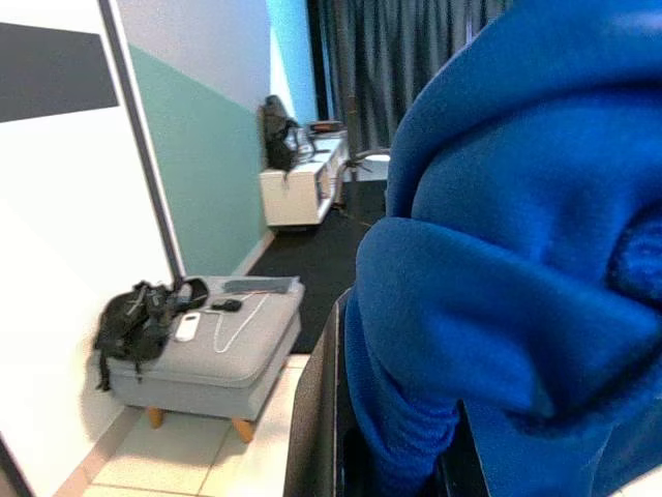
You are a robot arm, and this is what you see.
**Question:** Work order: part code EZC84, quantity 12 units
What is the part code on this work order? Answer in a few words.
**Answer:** EZC84

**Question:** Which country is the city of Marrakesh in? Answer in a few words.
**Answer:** Morocco

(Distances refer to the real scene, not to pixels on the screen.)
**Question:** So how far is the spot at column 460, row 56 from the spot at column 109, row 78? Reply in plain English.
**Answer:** They're about 54.1 in apart.

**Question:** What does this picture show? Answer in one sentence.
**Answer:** A bunched-up blue cloth fills the right side of the view, with a room behind it containing a grey ottoman with items on it, a white cabinet and dark curtains.

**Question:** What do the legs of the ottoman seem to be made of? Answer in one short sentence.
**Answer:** They seem to be made of wood.

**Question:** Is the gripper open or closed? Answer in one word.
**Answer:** Closed

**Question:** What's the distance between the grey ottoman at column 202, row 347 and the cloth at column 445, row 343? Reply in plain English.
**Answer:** About 42.9 in, straight-line.

